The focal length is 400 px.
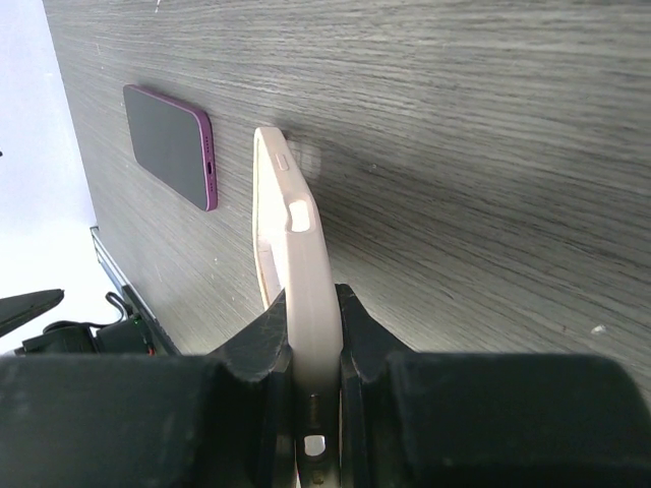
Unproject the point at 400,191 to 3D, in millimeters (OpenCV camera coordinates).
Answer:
(28, -20, 151)

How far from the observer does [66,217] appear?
2.408 ft

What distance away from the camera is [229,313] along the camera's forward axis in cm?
32.4

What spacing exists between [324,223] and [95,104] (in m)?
0.428

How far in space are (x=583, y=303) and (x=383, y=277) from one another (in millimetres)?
77

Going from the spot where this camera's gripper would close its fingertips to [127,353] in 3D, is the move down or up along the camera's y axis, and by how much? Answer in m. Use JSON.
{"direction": "down", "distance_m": 0.130}

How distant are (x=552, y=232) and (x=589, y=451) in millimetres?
97

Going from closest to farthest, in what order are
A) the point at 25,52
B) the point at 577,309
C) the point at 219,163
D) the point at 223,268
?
the point at 577,309 → the point at 219,163 → the point at 223,268 → the point at 25,52

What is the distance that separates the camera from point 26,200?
68.1 cm

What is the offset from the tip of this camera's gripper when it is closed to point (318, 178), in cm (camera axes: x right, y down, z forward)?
(-0.1, -4.8, 3.7)

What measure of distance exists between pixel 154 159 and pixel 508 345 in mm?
309

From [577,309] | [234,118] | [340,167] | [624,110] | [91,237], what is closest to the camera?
[624,110]

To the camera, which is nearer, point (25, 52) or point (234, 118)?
point (234, 118)

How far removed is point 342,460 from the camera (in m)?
0.086

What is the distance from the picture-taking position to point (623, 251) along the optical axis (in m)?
0.101

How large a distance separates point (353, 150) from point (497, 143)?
0.204ft

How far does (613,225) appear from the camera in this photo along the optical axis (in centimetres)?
10.0

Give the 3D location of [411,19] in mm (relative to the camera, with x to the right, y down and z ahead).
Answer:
(27, -72, 128)

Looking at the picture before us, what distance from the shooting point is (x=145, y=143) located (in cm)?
33.9

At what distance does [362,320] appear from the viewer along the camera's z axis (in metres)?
0.102

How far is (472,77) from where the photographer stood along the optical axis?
0.118 m

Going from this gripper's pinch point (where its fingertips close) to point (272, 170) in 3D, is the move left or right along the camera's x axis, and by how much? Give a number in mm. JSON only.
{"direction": "left", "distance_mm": 18}

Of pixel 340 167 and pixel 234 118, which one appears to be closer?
pixel 340 167

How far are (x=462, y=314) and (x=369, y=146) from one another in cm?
7.3

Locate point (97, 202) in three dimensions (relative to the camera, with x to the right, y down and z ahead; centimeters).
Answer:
(-37.5, -6.6, 64.5)

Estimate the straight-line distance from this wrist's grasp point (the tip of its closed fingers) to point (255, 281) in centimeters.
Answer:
12.9

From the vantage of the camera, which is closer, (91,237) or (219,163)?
(219,163)
